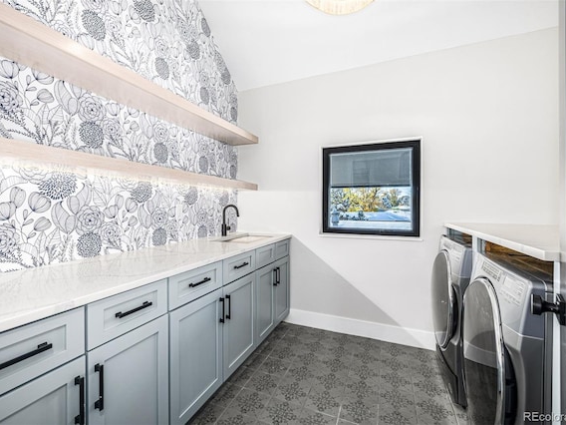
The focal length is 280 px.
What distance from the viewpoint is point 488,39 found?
89.3 inches

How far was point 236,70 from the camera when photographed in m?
2.95

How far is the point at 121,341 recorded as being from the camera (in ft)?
3.50

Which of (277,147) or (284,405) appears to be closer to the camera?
(284,405)

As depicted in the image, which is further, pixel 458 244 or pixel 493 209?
pixel 493 209

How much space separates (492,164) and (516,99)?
50cm

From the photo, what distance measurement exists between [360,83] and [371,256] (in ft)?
5.33

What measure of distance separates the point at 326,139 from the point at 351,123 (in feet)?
0.88

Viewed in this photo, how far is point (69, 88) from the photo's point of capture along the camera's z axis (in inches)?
57.1

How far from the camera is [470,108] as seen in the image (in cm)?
231

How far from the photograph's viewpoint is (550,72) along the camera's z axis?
2134mm

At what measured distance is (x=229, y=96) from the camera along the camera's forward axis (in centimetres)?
298

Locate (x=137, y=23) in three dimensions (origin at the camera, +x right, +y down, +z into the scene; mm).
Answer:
(-1025, -1320, 1885)

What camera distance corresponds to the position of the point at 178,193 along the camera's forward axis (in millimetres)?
2264

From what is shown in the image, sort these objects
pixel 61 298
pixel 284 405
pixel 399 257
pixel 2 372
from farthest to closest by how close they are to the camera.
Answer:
pixel 399 257 → pixel 284 405 → pixel 61 298 → pixel 2 372

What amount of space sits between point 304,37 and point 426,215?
192 cm

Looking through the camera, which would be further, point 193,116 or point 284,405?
point 193,116

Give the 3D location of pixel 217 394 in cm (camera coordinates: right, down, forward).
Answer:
(-42, 116, 175)

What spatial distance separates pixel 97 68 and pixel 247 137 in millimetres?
1536

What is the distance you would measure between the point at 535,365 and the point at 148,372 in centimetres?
144

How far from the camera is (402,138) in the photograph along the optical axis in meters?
2.48

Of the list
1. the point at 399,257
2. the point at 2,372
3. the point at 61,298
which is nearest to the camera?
the point at 2,372

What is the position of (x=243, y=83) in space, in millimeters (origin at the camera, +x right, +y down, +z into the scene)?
(-441, -1422, 3034)
